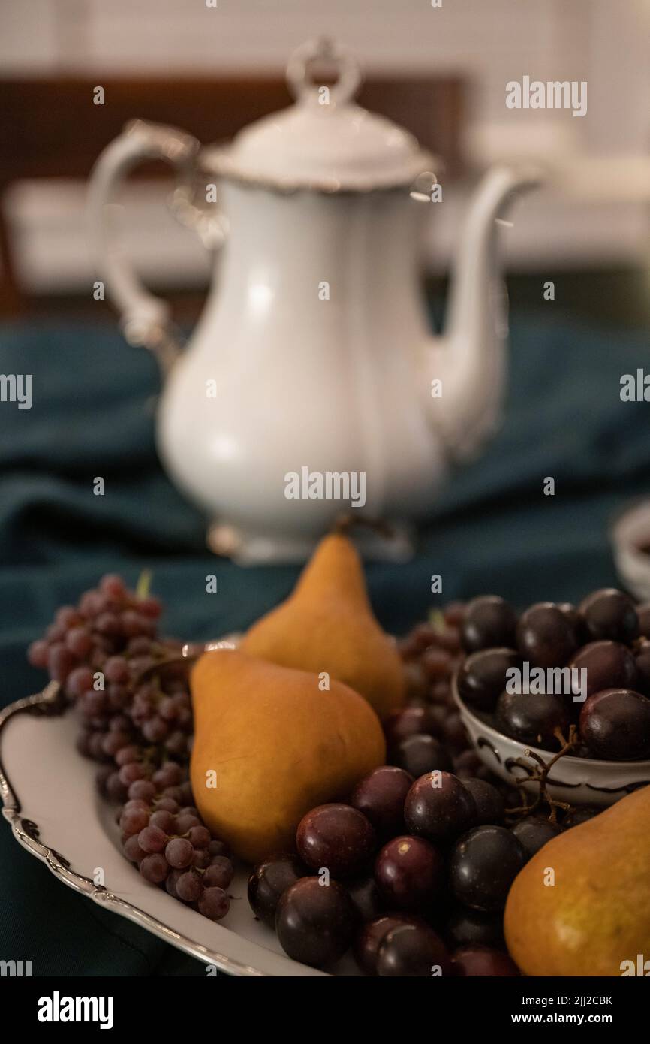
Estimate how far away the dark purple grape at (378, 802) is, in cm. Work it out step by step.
Edge pixels: (386, 765), (386, 838)
Physical size ~ 2.4 cm
Apparent size = 838 - 765 = 73 px
Focal length ~ 1120 px
Distance = focal length * physical size / apparent size = 1120 * 2.4 / 73 = 36.8 cm
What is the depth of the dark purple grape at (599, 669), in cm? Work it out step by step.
Edge pixels: (572, 672), (634, 659)
Physical size ~ 2.1 cm
Apparent size = sqrt((634 - 572)**2 + (672 - 659)**2) = 63 px
Distance = focal length * physical size / apparent size = 1120 * 2.1 / 63 = 37.3 cm
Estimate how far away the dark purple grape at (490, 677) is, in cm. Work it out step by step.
Edge pixels: (509, 649), (473, 711)
Physical size ~ 2.5 cm
Apparent size = sqrt((509 - 473)**2 + (711 - 649)**2) = 72 px
Distance = focal length * physical size / apparent size = 1120 * 2.5 / 72 = 38.9 cm
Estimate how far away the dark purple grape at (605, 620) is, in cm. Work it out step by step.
Edge pixels: (580, 617), (638, 617)
Physical size ~ 2.1 cm
Apparent size = 638 - 580 = 58 px
Distance = focal length * physical size / apparent size = 1120 * 2.1 / 58 = 40.6 cm
